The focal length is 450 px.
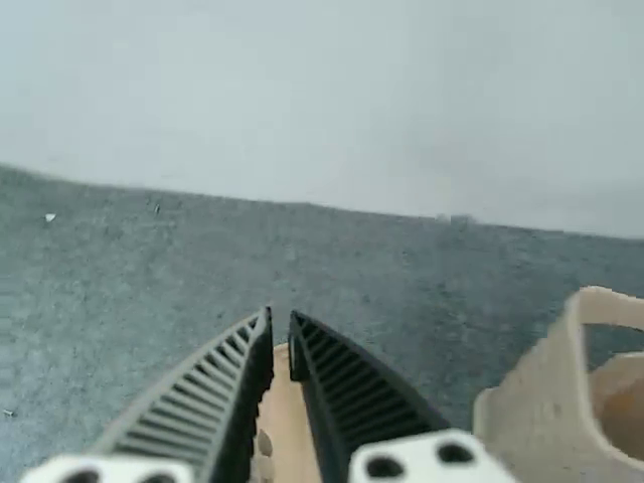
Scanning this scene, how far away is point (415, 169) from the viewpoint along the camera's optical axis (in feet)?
1.302

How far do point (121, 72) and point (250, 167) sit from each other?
5.05 inches

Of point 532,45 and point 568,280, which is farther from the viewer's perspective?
point 568,280

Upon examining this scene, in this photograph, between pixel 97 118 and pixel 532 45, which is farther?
pixel 97 118

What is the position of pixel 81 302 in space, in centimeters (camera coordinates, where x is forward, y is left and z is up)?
(37.3, 19.6, -4.9)

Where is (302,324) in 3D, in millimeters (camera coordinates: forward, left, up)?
(117, 5, -21)

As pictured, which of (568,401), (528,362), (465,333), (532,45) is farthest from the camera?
(465,333)

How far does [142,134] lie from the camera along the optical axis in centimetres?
40.8

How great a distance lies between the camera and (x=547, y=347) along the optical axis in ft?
0.776

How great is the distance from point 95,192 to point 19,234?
2.88 inches

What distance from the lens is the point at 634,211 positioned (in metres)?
0.404

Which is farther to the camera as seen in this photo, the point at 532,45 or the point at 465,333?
the point at 465,333

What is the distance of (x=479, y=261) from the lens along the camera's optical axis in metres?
0.397

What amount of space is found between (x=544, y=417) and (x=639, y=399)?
8.7cm

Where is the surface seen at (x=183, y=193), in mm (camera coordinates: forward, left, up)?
(435, 132, 46)

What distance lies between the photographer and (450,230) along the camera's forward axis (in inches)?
16.26

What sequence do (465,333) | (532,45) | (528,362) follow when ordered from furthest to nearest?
(465,333) → (532,45) → (528,362)

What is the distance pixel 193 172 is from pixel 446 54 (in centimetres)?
25.4

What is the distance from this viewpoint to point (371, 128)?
14.42 inches

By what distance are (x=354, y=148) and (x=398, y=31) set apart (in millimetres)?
107

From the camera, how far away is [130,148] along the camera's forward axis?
0.424 metres

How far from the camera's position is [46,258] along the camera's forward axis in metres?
0.396

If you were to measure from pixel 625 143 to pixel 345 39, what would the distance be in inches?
8.95
